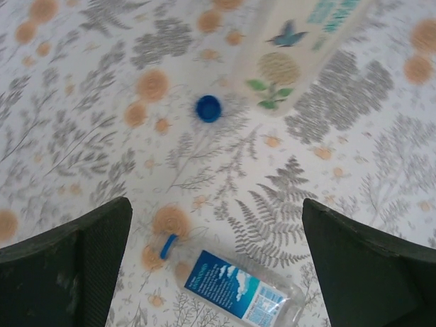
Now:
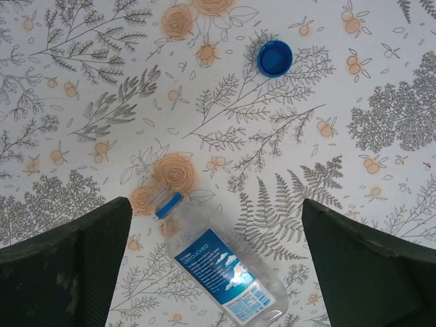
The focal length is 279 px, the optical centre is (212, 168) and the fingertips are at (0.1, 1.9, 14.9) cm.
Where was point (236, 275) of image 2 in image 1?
[241, 283]
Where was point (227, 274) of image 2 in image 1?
[233, 285]
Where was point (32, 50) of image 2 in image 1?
[43, 173]
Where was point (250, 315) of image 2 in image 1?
[271, 319]
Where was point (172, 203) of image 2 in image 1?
[169, 242]
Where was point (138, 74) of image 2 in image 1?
[119, 159]
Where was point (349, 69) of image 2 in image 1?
[267, 93]
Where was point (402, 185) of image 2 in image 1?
[356, 158]
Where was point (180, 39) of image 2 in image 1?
[140, 124]
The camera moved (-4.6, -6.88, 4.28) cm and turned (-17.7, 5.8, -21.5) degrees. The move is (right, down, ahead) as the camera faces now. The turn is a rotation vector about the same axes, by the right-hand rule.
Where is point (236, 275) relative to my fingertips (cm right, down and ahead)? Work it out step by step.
Match in image 1: (241, 283)
Lens distortion: small
Without the rotation = (241, 283) rotated by (17.7, -5.8, 21.5) degrees = (186, 190)
Shift in y = 190 - 275 = -85 px
Pixels from centre = 190 - 168 = 22 px
Depth = (focal length * move down - pixels from centre * move ahead) / shift = (279 * (-6.88) - 22 * 4.28) / (-85) = (-1919.52 - 94.16) / (-85) = -2013.68 / (-85) = 23.7 cm
Right of the camera = (x - centre x) * depth / focal length = (236 - 212) * 23.7 / 279 = 2.0 cm
Down from the camera = (y - centre y) * depth / focal length = (275 - 168) * 23.7 / 279 = 9.1 cm
From the fingertips = (right, down, depth) - fingertips = (2.0, 9.1, 23.7) - (0.1, 1.9, 14.9) = (1.9, 7.2, 8.8) cm
Would the fingertips close on that exact spot? no
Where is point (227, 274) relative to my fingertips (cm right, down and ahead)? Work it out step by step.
Match in image 1: (233, 285)
Lens distortion: small
Without the rotation = (233, 285) rotated by (17.7, -5.8, 21.5) degrees = (179, 189)
Shift in y = 189 - 274 = -85 px
Pixels from centre = 189 - 168 = 21 px
Depth = (focal length * move down - pixels from centre * move ahead) / shift = (279 * (-6.88) - 21 * 4.28) / (-85) = (-1919.52 - 89.88) / (-85) = -2009.4 / (-85) = 23.6 cm
Right of the camera = (x - centre x) * depth / focal length = (227 - 212) * 23.6 / 279 = 1.3 cm
Down from the camera = (y - centre y) * depth / focal length = (274 - 168) * 23.6 / 279 = 9.0 cm
From the fingertips = (right, down, depth) - fingertips = (1.3, 9.0, 23.6) - (0.1, 1.9, 14.9) = (1.2, 7.1, 8.7) cm
Would the fingertips close on that exact spot? no
